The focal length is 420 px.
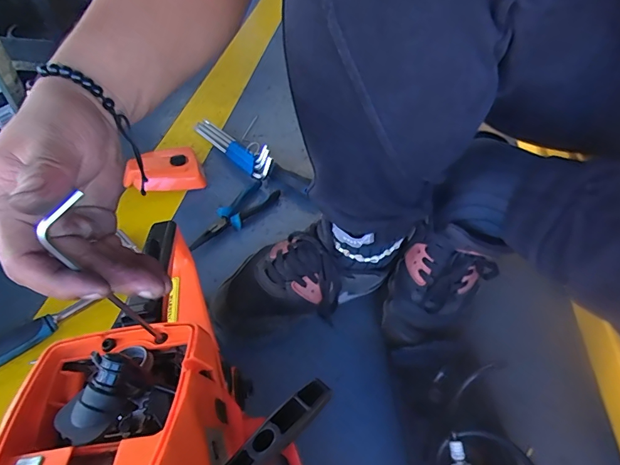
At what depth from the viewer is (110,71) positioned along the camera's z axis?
0.259m

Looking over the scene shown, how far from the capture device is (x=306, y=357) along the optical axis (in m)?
0.491

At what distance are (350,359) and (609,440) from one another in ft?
0.887

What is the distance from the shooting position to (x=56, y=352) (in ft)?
0.905

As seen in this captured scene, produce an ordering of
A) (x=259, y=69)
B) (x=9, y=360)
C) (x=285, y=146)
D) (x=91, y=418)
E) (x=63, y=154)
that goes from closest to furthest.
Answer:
(x=63, y=154)
(x=91, y=418)
(x=9, y=360)
(x=285, y=146)
(x=259, y=69)

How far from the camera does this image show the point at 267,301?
482 mm

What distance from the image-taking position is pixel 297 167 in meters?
0.741

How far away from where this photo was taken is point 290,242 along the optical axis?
51.4 cm

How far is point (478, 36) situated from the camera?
221mm

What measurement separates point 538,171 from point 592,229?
0.075 metres

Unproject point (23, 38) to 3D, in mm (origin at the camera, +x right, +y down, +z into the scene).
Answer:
(-579, -392, 790)

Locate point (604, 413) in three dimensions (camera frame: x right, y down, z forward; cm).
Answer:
(31.1, 19.3, 47.4)

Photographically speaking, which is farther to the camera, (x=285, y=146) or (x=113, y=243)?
(x=285, y=146)

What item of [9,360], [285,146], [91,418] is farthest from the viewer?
[285,146]

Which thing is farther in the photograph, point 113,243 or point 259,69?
point 259,69

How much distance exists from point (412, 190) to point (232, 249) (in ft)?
1.093

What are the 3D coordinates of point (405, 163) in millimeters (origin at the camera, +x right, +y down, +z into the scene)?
(68, -50, 309)

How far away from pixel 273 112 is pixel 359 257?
0.499m

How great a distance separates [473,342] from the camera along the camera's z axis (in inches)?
19.02

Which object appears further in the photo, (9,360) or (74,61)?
(9,360)

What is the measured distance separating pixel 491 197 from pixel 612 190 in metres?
0.095

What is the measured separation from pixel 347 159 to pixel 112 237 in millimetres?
180

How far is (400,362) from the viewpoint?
48.3 cm
